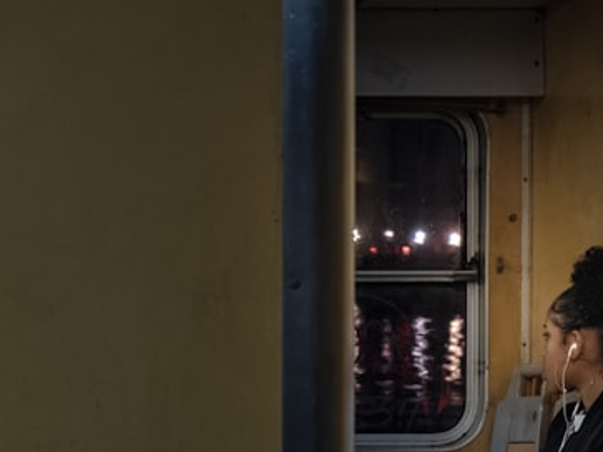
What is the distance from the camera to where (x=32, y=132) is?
309cm

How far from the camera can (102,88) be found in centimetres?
309

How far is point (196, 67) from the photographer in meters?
3.08

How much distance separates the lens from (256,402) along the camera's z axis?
10.0ft

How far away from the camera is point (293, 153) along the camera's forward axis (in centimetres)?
303

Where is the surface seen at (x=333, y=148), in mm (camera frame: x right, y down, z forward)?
(53, -128, 3051)

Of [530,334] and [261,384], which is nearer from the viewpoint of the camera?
[261,384]

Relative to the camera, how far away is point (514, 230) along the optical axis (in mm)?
8516

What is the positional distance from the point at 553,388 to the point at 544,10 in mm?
2216

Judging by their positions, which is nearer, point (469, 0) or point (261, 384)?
point (261, 384)

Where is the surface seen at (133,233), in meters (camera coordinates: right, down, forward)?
(-0.28, 0.01, 3.09)

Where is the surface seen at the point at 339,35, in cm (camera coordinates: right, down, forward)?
(6, -32, 307)

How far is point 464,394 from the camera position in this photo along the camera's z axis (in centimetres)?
856

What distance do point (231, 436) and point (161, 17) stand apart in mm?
706

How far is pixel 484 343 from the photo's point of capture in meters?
8.52

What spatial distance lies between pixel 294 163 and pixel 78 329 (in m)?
0.45

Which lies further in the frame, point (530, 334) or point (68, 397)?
point (530, 334)

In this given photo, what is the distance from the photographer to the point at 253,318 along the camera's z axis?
305 centimetres

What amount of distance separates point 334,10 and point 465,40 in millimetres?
5293

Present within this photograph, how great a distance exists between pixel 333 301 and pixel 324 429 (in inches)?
8.4

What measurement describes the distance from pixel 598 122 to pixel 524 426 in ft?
5.02
